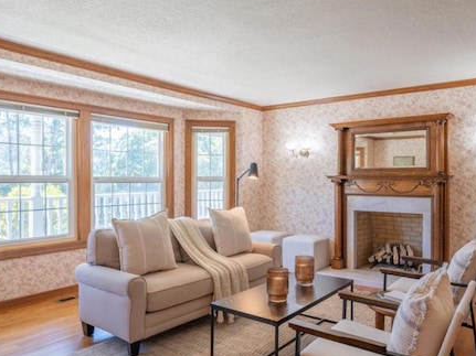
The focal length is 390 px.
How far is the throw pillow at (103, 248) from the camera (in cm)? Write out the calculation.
Opposite edges: (104, 228), (104, 266)
Real size ≈ 31.3 cm
Apparent size = 266 - 228 = 38 px
Depth = focal length · real size / apparent size = 390 · 31.3 / 38 = 321.2 cm
